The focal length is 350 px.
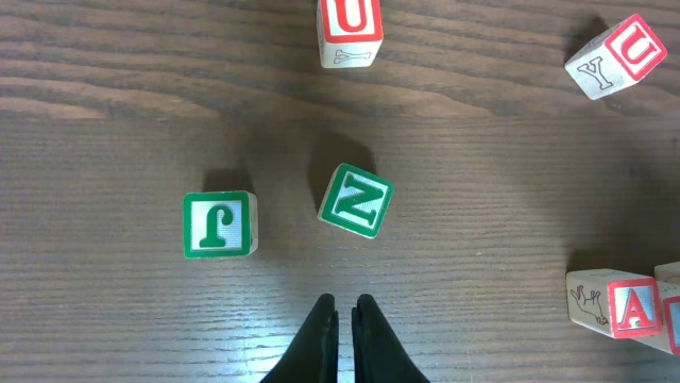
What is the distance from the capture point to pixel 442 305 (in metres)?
0.20

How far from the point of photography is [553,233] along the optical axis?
0.21 meters

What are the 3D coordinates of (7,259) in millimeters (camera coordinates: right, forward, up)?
(-171, 174, -34)

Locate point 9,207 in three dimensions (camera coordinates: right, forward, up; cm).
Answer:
(-17.2, 17.6, -0.8)

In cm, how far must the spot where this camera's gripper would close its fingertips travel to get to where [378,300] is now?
10.6

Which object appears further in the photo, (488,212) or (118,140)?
(488,212)

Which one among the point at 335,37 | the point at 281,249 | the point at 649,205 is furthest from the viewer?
the point at 649,205

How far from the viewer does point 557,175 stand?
213 mm

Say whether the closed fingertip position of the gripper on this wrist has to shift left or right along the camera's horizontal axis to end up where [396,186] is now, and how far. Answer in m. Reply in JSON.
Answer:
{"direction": "right", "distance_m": 0.032}

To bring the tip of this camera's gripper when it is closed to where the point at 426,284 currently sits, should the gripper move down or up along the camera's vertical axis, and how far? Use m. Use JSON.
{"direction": "down", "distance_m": 0.019}

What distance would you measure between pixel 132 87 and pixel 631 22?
280 mm

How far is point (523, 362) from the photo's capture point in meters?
0.20

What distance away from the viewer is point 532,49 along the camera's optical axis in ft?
0.71

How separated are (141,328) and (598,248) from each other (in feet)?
0.89

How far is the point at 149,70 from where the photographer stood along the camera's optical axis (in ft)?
0.62

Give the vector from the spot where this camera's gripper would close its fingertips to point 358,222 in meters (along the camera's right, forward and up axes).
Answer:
(0.009, 0.070, 0.019)

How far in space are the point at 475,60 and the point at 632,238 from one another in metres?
0.15

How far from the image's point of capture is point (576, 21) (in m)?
0.22

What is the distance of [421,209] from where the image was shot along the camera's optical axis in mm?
201

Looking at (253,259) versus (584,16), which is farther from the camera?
(584,16)

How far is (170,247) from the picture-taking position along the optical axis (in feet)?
0.60

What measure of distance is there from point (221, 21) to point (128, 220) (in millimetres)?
122

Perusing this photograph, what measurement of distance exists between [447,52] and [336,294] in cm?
15.8

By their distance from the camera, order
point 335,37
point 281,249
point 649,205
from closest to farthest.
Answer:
1. point 335,37
2. point 281,249
3. point 649,205

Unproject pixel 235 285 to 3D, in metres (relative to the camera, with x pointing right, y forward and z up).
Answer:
(-0.058, 0.186, -0.050)

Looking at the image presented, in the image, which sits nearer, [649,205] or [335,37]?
[335,37]

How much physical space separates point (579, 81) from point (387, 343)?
0.23 metres
